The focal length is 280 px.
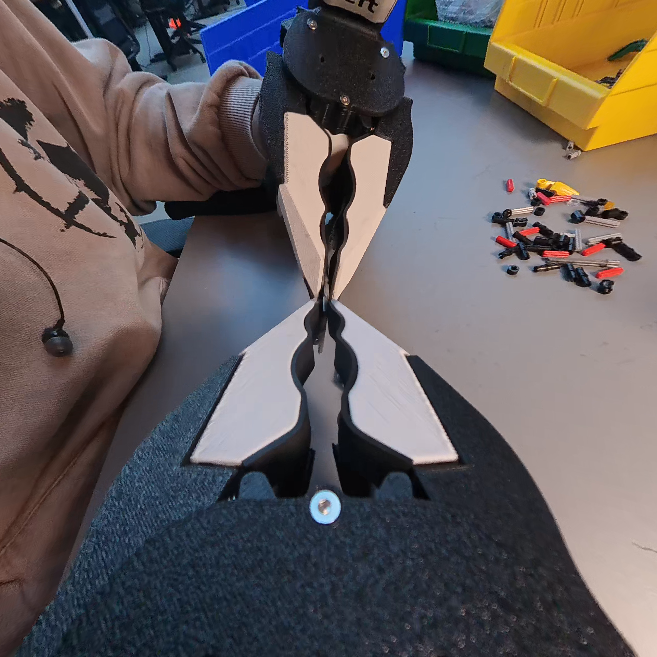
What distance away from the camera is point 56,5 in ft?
6.882

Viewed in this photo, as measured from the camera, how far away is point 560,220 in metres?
0.235

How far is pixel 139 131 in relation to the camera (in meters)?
0.262

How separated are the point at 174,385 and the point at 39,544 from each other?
0.111 meters

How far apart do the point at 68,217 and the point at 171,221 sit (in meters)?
0.191

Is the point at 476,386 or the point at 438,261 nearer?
the point at 476,386

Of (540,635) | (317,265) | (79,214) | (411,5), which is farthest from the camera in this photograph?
(411,5)

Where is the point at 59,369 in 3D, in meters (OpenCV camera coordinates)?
(-0.165, 0.025, 0.169)

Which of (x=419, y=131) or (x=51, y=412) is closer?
(x=51, y=412)

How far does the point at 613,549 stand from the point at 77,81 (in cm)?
48.0

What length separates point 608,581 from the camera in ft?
0.392

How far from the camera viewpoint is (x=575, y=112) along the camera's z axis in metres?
0.259

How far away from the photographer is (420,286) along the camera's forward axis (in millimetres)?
222

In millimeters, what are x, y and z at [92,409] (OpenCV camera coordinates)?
(-161, 55, 188)

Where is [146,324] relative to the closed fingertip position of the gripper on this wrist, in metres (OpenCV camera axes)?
(-0.140, 0.011, 0.060)

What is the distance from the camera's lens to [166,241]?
34.6 centimetres

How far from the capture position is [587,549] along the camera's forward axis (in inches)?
4.95

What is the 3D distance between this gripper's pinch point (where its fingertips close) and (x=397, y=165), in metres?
0.093

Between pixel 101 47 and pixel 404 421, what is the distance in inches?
16.23

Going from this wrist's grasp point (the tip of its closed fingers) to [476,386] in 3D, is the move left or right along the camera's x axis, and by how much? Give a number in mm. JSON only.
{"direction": "right", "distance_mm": 93}

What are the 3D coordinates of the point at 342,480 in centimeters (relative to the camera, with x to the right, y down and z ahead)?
(0.8, 8.6, 15.7)

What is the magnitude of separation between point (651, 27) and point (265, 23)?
1.800 feet

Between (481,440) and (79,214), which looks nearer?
(481,440)

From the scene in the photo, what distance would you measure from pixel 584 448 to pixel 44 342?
0.310m

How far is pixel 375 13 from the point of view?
0.499 feet

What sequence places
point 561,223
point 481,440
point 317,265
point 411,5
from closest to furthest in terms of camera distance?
point 481,440 < point 317,265 < point 561,223 < point 411,5

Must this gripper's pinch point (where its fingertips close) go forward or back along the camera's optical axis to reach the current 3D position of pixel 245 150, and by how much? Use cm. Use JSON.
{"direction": "forward", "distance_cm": 9.8}
